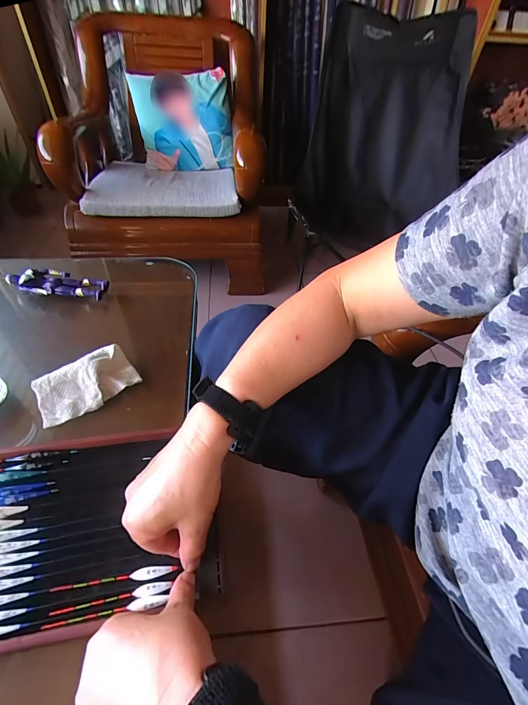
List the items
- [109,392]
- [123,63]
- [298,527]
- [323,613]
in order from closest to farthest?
[109,392], [323,613], [298,527], [123,63]

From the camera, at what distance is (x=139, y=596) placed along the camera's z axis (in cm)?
30.6

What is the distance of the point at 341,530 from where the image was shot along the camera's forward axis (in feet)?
2.54

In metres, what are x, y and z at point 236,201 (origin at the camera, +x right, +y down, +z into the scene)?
(-0.094, -0.524, 1.100)

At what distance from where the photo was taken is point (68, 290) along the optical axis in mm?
582

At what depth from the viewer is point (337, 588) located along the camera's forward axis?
71.4 centimetres

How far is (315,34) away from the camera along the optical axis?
55.75 inches

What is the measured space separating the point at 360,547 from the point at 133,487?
649 mm

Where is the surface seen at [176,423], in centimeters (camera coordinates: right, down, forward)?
(-12.6, 10.1, 46.9)

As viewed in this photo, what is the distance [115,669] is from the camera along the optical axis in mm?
215

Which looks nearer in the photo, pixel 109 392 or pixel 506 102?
pixel 109 392

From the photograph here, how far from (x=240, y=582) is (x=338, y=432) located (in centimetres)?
50.4

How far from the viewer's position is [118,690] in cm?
20.6

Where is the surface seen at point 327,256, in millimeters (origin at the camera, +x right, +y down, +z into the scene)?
(281, -430, 1433)

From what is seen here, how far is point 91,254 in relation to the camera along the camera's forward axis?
3.778ft

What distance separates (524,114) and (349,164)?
1212 millimetres

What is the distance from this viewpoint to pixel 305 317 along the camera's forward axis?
323 millimetres

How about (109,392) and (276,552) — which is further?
(276,552)

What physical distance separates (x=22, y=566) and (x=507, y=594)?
411 mm

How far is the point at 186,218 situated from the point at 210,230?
8.9 cm

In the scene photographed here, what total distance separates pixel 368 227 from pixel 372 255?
1.04 meters

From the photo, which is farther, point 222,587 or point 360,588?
point 360,588

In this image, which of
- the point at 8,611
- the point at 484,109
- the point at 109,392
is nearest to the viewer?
the point at 8,611
